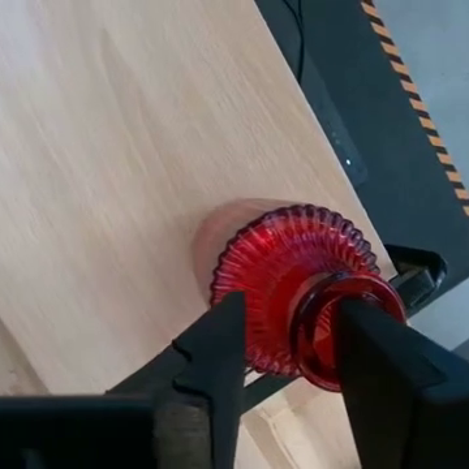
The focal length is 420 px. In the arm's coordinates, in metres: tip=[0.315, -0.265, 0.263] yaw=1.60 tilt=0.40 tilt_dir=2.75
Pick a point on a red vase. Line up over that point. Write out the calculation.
Red vase: pixel (296, 258)
Spot straight below the gripper: (275, 296)
Error right in the picture ~ 0.007 m
Error up in the picture ~ 0.012 m
Picture right, in the arm's axes = (cos(yaw), sin(yaw)) = (cos(1.60), sin(1.60)) = (-0.029, 1.000)
Picture up, in the arm's axes = (-sin(yaw), cos(yaw)) = (-1.000, -0.029)
Move = error right * picture right + error up * picture up = 0.007 * (-0.029, 1.000) + 0.012 * (-1.000, -0.029) = (-0.012, 0.007) m
New position = tip + move = (0.315, -0.265) + (-0.012, 0.007) = (0.303, -0.258) m
Length of the move = sqrt((-0.012)**2 + 0.007**2) = 0.014 m
Lined up before moving (within 0.02 m)? 0.014 < 0.02, so yes
